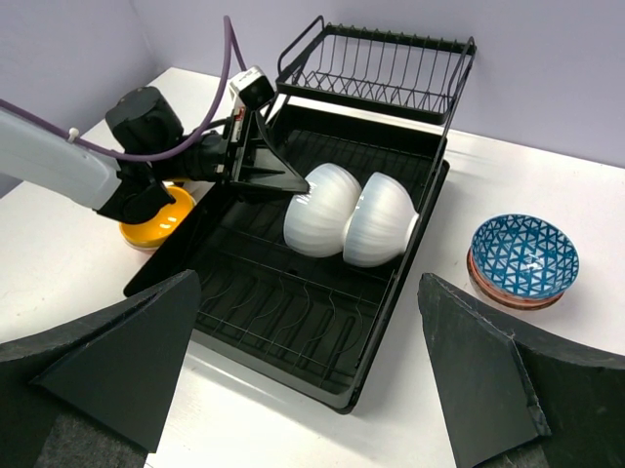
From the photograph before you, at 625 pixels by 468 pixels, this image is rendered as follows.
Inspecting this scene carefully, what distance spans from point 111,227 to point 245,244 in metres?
0.262

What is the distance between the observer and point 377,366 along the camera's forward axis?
0.475 metres

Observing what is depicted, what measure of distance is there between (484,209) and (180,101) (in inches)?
27.20

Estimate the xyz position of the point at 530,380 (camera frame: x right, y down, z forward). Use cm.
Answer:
(3.8, 2.7, 6.8)

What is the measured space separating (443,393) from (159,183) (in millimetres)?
437

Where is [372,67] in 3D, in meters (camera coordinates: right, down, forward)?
(0.096, -0.300, 0.696)

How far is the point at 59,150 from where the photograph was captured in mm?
385

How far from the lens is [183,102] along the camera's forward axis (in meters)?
0.870

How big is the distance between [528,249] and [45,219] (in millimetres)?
787

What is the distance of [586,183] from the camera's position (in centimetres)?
62.2

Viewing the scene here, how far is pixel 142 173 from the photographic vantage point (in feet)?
1.475

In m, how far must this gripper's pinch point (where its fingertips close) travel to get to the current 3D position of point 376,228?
0.295

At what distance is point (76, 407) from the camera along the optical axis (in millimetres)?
76

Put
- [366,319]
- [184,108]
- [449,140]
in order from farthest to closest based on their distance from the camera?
[184,108] → [449,140] → [366,319]

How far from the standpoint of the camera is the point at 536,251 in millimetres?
491

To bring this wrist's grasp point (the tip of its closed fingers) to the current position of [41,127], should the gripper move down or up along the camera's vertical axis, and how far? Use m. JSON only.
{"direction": "up", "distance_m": 0.125}

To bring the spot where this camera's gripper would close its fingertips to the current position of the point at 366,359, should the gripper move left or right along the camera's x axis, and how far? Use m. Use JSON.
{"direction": "right", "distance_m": 0.055}

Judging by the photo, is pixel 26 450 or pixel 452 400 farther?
pixel 452 400

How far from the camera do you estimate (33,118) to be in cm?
37.9

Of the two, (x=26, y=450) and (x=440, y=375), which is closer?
(x=26, y=450)

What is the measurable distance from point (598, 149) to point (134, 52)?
1015mm

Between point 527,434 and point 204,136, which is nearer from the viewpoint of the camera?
point 527,434

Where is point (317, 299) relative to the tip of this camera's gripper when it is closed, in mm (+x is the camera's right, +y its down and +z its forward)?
(3, 70, 360)

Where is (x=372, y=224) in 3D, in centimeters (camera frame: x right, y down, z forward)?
(5.9, -0.9, 43.4)

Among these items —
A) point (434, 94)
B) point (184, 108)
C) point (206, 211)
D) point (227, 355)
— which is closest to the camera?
point (227, 355)

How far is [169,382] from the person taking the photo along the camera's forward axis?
0.121 meters

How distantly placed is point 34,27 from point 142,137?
55.4 cm
